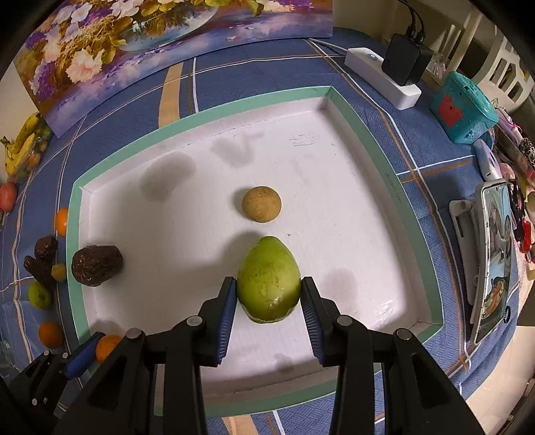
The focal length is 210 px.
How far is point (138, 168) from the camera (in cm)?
17.3
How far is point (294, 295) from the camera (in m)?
0.107
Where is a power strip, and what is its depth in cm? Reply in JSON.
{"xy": [381, 75], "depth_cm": 17.4}
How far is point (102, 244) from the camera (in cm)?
15.5
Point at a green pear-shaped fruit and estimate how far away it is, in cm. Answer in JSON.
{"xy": [269, 267], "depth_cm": 10.7}
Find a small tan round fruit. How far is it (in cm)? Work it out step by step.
Location: (261, 204)
Endpoints: (241, 204), (281, 204)
Size in the image = 281 − 241 = 40 px
True size ≈ 2.8 cm
Distance from the camera = focal length × true size ÷ size in the image = 210 × 2.8 ÷ 40 = 14.7 cm
